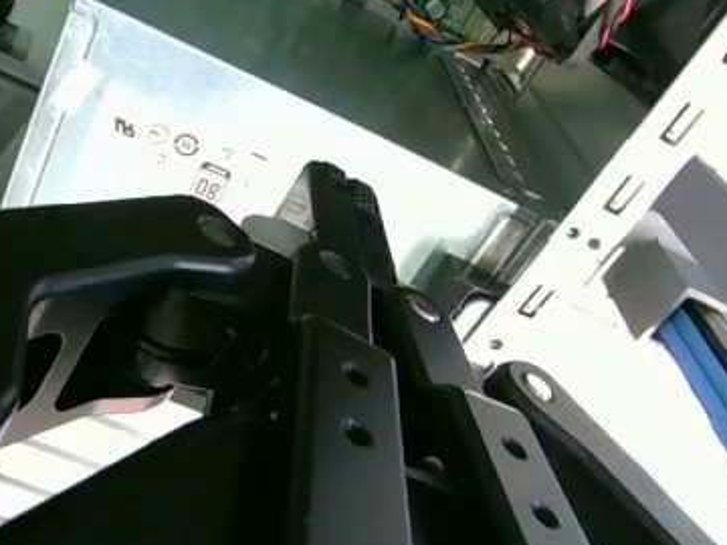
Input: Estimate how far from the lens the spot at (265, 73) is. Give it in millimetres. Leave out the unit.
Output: 211
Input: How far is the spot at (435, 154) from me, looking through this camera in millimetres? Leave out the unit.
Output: 228
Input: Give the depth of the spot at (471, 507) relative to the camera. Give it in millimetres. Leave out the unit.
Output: 87
